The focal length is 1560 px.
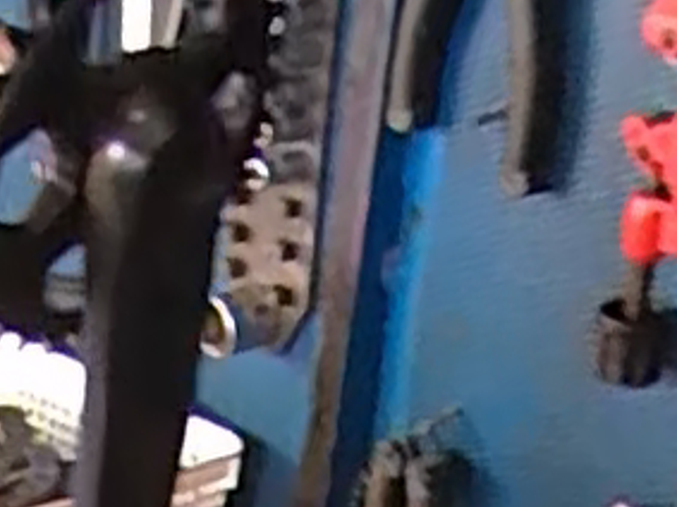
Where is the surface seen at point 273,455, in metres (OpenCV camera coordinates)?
(-0.035, 0.108, 0.828)

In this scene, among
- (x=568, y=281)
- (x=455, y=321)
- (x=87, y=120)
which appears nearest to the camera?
(x=87, y=120)

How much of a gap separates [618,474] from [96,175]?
0.312 m

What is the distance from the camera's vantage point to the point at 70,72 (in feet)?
1.284

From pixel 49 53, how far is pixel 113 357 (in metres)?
0.098

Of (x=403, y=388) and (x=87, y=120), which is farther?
(x=403, y=388)

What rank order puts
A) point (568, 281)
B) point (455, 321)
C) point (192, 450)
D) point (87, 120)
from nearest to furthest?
point (87, 120) → point (568, 281) → point (455, 321) → point (192, 450)

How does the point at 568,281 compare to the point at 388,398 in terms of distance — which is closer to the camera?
the point at 568,281

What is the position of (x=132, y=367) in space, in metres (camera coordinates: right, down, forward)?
(-0.059, 0.032, 0.443)

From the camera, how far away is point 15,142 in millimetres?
384

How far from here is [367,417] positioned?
2.514 ft

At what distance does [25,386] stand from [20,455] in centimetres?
12.9

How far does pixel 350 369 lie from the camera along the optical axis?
75.8 centimetres

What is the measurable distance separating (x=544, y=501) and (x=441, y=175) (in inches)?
5.93

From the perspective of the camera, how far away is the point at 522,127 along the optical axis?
2.105ft

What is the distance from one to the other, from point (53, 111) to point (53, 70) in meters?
0.012

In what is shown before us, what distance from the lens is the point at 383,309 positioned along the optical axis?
73.5 cm

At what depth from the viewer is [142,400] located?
0.449m

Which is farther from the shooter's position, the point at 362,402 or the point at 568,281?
the point at 362,402

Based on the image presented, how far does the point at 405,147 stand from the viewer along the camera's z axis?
70.1 cm

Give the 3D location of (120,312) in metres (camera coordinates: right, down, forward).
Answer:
(-0.061, 0.016, 0.435)

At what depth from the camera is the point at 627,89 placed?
613 mm

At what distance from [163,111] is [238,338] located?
401mm
